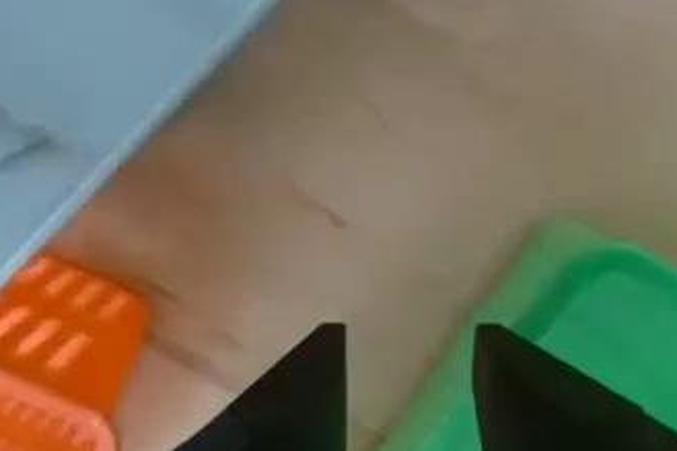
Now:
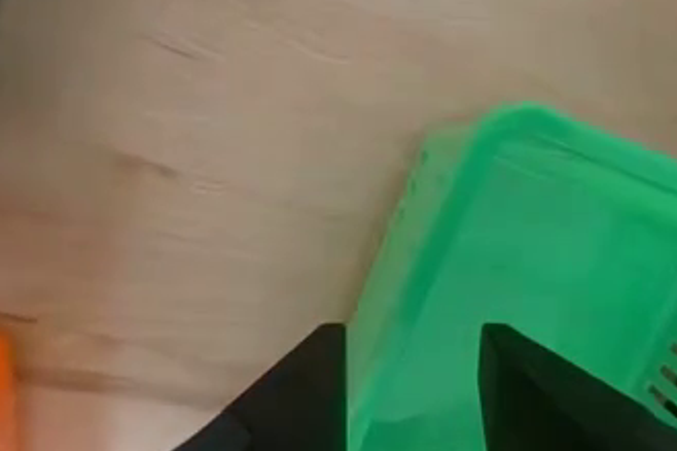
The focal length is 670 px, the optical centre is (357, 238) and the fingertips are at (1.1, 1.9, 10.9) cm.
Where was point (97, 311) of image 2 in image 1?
[228, 310]
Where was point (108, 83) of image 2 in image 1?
[314, 125]
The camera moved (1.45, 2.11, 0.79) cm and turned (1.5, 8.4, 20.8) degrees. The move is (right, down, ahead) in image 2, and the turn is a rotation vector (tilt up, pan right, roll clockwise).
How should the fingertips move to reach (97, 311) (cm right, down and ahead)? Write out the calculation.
Same point in image 1: (228, 310)
Lens distortion: small
Without the rotation = (228, 310) rotated by (-1.5, -8.4, -20.8) degrees = (163, 391)
Disparity in y = 391 - 311 = 80 px
Pixels from centre = 391 - 238 = 153 px
Depth = (focal length * move down - pixels from centre * move ahead) / disparity = (670 * 2.11 - 153 * 0.79) / 80 = (1413.7 - 120.87) / 80 = 1292.83 / 80 = 16.2 cm
Right of the camera = (x - centre x) * depth / focal length = (97 - 357) * 16.2 / 670 = -6.3 cm
Down from the camera = (y - centre y) * depth / focal length = (311 - 238) * 16.2 / 670 = 1.8 cm
From the fingertips = (right, down, depth) - fingertips = (-6.3, 1.8, 16.2) - (1.1, 1.9, 10.9) = (-7.4, -0.1, 5.3) cm
Between the fingers? no
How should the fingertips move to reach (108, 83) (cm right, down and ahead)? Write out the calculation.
Same point in image 1: (314, 125)
Lens distortion: small
Without the rotation = (314, 125) rotated by (-1.5, -8.4, -20.8) degrees = (181, 181)
Disparity in y = 181 - 83 = 98 px
Pixels from centre = 181 - 238 = -57 px
Depth = (focal length * move down - pixels from centre * move ahead) / disparity = (670 * 2.11 - (-57) * 0.79) / 98 = (1413.7 - (-45.03)) / 98 = 1458.73 / 98 = 14.9 cm
Right of the camera = (x - centre x) * depth / focal length = (108 - 357) * 14.9 / 670 = -5.5 cm
Down from the camera = (y - centre y) * depth / focal length = (83 - 238) * 14.9 / 670 = -3.4 cm
From the fingertips = (right, down, depth) - fingertips = (-5.5, -3.4, 14.9) - (1.1, 1.9, 10.9) = (-6.6, -5.3, 4.0) cm
Between the fingers? no
